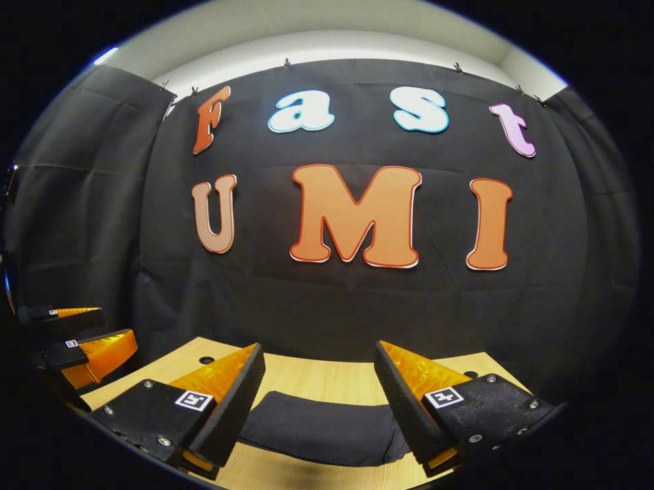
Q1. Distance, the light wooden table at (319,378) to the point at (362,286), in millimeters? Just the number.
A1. 331

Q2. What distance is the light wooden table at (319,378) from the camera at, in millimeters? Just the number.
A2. 520

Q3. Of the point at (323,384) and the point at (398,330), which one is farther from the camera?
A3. point at (398,330)

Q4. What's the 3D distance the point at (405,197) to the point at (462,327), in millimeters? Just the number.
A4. 486

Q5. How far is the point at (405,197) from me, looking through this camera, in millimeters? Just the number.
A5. 541

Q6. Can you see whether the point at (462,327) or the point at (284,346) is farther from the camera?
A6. point at (284,346)

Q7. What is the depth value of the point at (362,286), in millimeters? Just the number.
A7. 583

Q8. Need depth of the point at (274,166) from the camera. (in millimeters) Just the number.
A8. 603

